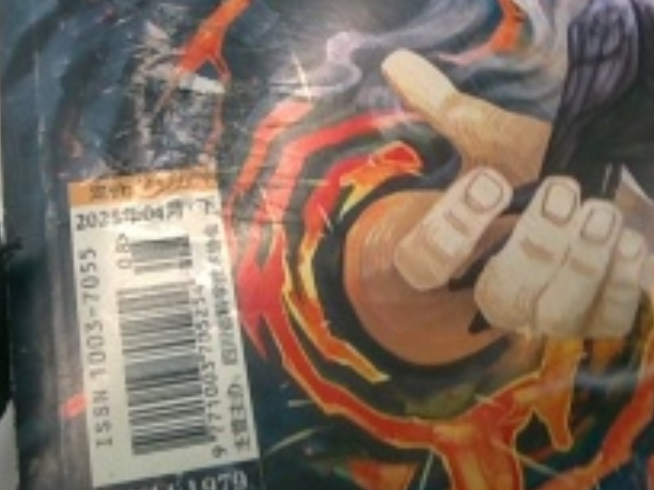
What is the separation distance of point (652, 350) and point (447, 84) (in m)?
0.046

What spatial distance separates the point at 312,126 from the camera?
9.6 cm

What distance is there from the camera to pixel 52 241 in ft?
0.289

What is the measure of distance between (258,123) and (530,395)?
0.051 m

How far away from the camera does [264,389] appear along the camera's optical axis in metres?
0.085

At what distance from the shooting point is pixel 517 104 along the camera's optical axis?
0.100 meters

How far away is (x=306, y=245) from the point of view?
91 mm

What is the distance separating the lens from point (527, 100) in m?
0.100

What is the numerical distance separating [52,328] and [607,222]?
0.243 feet

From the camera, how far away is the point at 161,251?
0.293 ft

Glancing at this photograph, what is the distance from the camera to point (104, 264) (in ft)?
0.289

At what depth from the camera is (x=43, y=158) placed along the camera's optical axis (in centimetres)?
9.1

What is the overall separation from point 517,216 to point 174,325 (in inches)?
1.88

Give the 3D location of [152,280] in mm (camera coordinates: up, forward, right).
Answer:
(-4, 88, -22)

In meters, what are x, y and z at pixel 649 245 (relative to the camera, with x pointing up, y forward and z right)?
(0.000, 0.096, 0.044)

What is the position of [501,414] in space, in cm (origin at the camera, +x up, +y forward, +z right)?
(-2.1, 8.7, 2.2)
